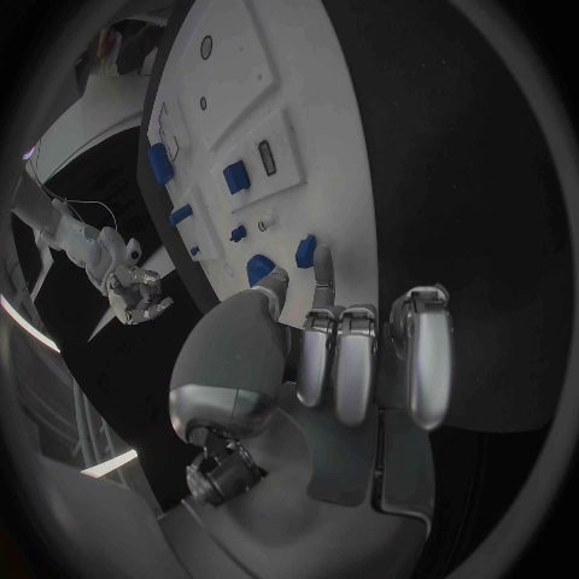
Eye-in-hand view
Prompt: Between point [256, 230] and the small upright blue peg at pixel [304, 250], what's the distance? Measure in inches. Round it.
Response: Approximately 3 inches.

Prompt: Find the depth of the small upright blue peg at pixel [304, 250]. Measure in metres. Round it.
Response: Approximately 0.14 metres.

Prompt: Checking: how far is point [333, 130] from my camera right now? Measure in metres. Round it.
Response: Approximately 0.09 metres.

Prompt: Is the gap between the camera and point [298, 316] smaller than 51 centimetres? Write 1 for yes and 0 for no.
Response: 1

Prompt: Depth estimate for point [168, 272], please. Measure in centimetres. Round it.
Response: Approximately 128 centimetres.

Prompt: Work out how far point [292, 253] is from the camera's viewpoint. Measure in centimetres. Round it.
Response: Approximately 17 centimetres.

